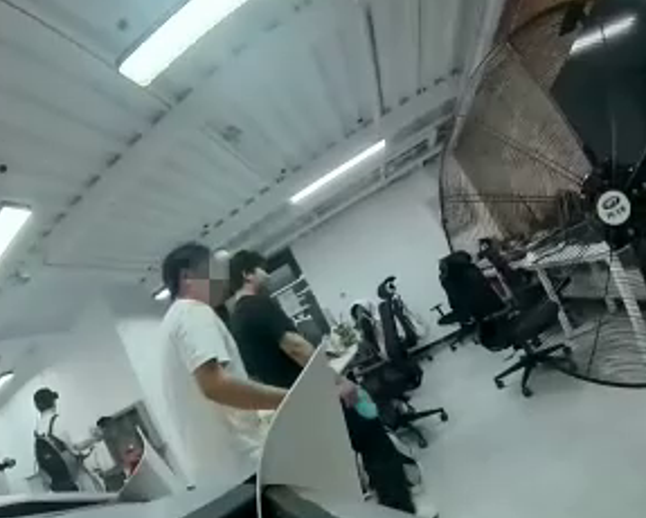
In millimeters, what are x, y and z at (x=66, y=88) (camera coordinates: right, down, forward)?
(-1400, -1042, 1571)

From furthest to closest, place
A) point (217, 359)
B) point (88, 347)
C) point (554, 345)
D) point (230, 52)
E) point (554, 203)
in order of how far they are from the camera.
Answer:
point (88, 347) → point (554, 203) → point (554, 345) → point (230, 52) → point (217, 359)

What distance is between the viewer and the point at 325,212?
5.35 m

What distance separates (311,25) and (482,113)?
2.62 metres

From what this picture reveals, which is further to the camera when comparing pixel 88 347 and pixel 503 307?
pixel 88 347

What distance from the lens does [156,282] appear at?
462.2 cm

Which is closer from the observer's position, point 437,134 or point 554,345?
point 554,345

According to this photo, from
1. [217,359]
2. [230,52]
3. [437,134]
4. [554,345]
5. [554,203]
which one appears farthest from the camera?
[437,134]

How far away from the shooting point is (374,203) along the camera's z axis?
538.8 centimetres

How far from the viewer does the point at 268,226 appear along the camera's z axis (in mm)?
4930

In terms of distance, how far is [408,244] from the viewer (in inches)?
204.12

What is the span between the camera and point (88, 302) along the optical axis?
3.85m

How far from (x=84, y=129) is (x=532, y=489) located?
325.6 centimetres

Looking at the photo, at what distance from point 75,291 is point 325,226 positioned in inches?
147.10

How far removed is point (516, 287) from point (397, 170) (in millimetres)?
2637

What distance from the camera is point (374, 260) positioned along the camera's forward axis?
17.108 ft

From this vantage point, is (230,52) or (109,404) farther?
(109,404)

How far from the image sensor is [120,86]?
1818 mm

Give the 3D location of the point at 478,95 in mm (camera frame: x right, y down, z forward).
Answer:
(1753, -1840, 3700)

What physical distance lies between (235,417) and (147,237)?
130.14 inches

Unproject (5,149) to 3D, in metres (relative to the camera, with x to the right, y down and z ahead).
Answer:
(-1.898, -0.773, 1.571)

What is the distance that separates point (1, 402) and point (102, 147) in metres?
4.99

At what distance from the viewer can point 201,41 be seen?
190.9cm
